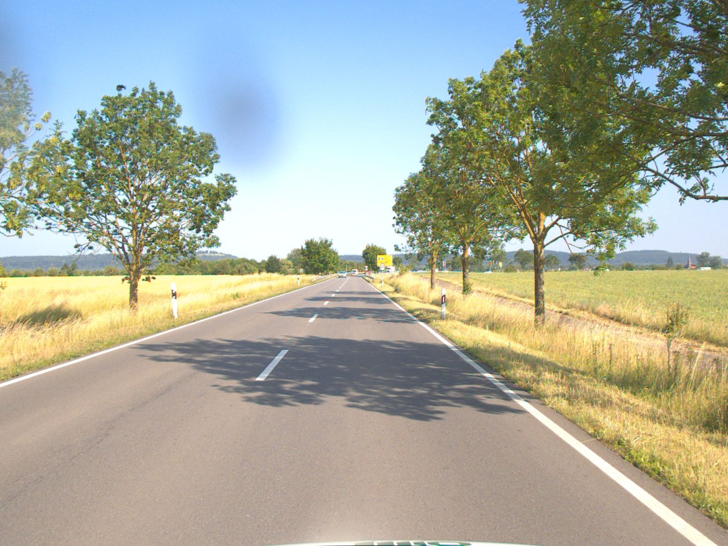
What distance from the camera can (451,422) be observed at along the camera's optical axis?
760cm

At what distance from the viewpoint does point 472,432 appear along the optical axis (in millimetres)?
7077

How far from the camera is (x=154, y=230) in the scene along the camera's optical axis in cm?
2600

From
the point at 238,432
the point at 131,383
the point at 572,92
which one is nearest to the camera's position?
the point at 238,432

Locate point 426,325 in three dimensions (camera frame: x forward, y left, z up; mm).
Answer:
(20918, -1774, -1426)

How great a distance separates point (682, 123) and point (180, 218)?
21761 mm

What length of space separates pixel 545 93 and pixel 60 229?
2280 centimetres

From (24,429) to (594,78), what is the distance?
21.8ft

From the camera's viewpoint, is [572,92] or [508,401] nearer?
[572,92]

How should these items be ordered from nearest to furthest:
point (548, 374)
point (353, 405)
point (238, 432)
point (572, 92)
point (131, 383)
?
1. point (238, 432)
2. point (572, 92)
3. point (353, 405)
4. point (131, 383)
5. point (548, 374)

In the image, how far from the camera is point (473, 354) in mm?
13717

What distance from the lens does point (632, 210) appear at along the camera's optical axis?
2069cm

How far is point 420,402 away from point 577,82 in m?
3.85

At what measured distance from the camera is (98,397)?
29.1 feet

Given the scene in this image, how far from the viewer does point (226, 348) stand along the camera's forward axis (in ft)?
48.2

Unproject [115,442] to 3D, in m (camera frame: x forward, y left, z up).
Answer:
(6.60, 2.22, -1.44)

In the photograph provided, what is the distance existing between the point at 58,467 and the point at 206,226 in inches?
897

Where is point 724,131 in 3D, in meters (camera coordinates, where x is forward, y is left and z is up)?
(8.44, -4.18, 1.56)

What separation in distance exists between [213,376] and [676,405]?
656 centimetres

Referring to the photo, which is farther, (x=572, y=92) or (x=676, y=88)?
(x=676, y=88)

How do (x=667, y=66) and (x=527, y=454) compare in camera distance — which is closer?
(x=527, y=454)

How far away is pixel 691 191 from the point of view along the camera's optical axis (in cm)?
821

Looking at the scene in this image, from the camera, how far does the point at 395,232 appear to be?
4983 centimetres
